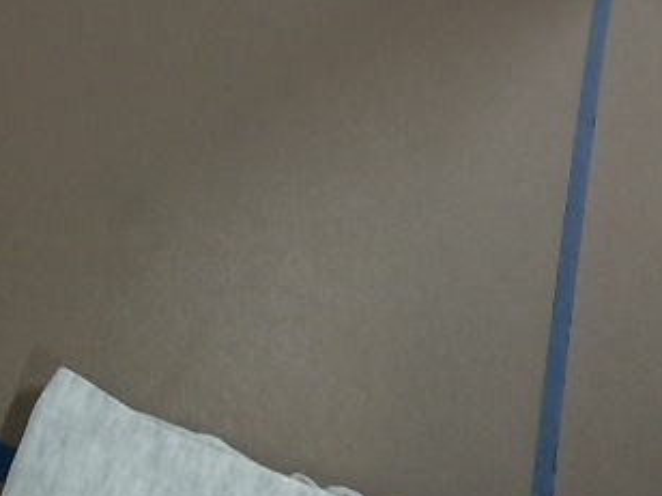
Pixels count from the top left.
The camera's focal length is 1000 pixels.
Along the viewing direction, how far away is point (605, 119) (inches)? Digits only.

18.2

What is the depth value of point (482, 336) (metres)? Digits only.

0.375

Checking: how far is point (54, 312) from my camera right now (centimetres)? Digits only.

28.1

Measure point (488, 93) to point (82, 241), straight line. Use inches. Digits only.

7.8

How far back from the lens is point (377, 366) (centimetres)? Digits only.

34.2

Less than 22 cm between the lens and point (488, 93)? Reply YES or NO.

NO

